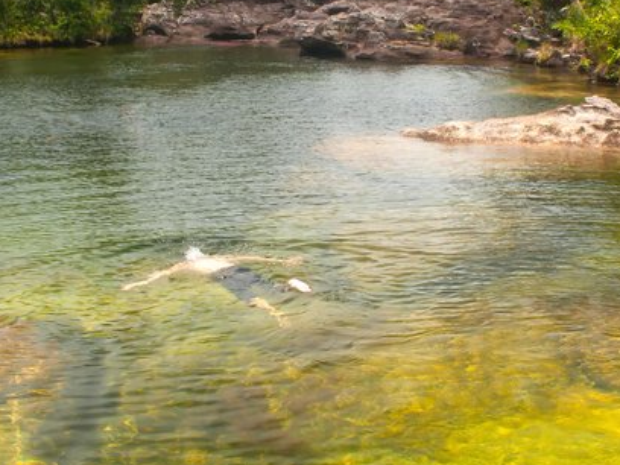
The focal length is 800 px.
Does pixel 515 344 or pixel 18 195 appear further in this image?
pixel 18 195

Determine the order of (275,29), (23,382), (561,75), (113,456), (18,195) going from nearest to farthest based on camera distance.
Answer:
(113,456) < (23,382) < (18,195) < (561,75) < (275,29)

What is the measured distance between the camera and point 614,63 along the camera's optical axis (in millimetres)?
36038

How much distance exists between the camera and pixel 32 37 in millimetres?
61080

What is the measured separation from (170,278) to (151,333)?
2097mm

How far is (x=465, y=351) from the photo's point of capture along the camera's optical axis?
9.11m

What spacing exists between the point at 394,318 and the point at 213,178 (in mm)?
9924

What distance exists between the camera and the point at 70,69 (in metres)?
45.8

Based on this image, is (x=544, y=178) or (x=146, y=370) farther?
(x=544, y=178)

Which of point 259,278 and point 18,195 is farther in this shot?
point 18,195

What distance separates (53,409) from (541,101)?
1063 inches

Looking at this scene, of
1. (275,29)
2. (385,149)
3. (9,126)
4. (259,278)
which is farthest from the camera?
(275,29)

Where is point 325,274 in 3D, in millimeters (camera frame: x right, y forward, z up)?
(251, 12111, -634)

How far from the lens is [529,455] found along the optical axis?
6.90 m

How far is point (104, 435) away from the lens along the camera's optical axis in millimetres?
7627

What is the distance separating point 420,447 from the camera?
7.13 m

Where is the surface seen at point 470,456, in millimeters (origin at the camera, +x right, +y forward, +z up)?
(1412, 6916, -1975)

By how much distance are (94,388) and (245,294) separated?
3.16 metres

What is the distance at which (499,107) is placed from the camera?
99.3ft

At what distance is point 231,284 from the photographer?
11725 mm

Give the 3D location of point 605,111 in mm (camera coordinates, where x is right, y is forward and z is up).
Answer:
(9132, 23884, 3741)

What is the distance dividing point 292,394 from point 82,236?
24.7 feet

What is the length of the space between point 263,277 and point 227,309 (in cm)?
129
